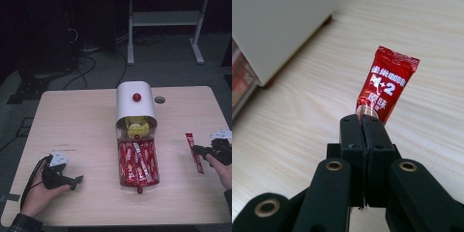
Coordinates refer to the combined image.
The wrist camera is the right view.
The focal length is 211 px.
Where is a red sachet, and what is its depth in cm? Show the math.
Position in the image: (386, 82)
Edges: (368, 74), (401, 91)
Apparent size = sqrt((401 - 368)**2 + (91 - 74)**2) = 37 px
Actual size ~ 2.1 cm
Distance = focal length * actual size / apparent size = 211 * 2.1 / 37 = 12.0 cm
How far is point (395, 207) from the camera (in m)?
0.071
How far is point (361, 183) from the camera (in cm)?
8.0
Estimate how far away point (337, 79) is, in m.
0.228
